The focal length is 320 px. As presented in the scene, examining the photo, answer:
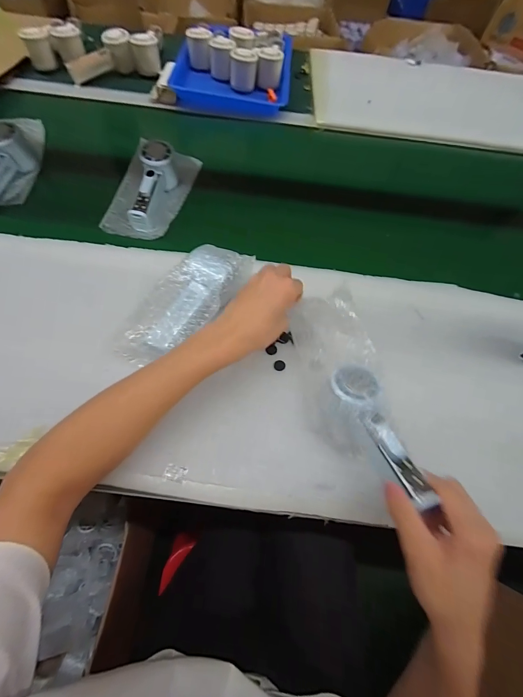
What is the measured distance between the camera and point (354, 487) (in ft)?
1.082

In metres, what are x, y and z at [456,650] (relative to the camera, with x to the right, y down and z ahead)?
(0.152, 0.237, 0.244)

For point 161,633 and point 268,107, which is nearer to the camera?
point 161,633

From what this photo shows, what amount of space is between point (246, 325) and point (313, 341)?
0.347 ft

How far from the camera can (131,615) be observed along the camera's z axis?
1.807ft

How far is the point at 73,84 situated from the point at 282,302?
0.773 m

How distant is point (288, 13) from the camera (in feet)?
5.495

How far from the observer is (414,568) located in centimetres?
25.2

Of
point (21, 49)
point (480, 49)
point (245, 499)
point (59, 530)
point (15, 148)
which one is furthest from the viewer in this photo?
point (480, 49)

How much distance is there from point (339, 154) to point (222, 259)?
0.451 metres

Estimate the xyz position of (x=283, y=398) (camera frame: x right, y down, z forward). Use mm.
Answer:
(27, 63, 394)

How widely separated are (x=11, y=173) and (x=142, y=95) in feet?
1.169

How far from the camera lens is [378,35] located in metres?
1.652

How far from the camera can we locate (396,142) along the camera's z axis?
0.617m

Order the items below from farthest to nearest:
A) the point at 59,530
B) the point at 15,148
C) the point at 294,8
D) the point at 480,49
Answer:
the point at 294,8, the point at 480,49, the point at 15,148, the point at 59,530

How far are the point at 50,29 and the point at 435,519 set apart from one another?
1.094 m

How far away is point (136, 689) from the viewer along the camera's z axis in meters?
0.260

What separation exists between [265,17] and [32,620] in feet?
8.014

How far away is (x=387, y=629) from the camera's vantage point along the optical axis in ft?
1.425

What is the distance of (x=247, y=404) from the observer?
396 mm

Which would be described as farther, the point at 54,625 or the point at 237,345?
the point at 54,625

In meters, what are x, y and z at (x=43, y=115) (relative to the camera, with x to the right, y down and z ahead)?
(-0.563, -0.601, 0.836)
